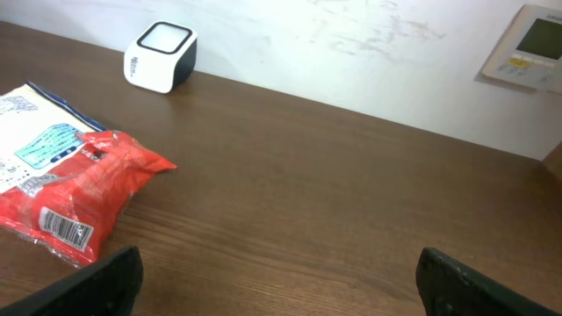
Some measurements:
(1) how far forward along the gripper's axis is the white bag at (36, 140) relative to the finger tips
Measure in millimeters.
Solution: about 199 millimeters
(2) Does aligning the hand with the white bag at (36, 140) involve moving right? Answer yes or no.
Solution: no
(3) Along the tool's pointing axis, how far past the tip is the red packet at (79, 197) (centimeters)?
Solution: about 12.2 centimeters
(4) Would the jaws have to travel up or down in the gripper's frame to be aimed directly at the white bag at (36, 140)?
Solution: down
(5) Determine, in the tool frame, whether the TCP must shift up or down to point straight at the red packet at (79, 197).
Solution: down
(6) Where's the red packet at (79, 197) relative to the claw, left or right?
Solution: left
